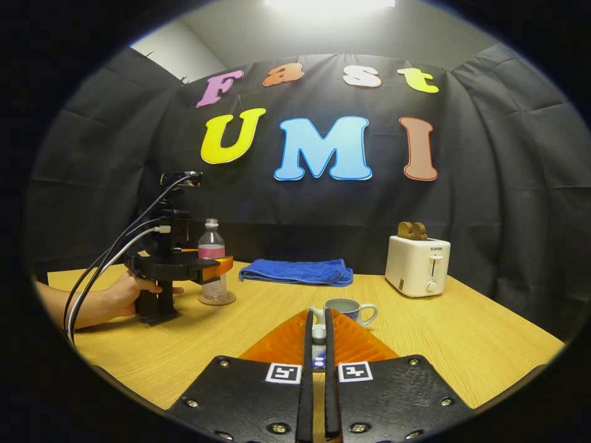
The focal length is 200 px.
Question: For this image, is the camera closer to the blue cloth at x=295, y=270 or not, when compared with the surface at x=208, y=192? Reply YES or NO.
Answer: YES

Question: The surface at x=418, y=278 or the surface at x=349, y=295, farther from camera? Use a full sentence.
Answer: Between the surface at x=418, y=278 and the surface at x=349, y=295, the object deeper in the scene is the surface at x=349, y=295.

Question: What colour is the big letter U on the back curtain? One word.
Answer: Yellow

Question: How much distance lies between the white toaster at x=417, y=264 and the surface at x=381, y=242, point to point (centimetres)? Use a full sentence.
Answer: A string stretched from the white toaster at x=417, y=264 to the surface at x=381, y=242 would measure 25.1 centimetres.

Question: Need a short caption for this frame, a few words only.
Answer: Gripper demo at a breakfast-style table

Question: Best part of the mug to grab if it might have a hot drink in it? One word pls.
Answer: Handle

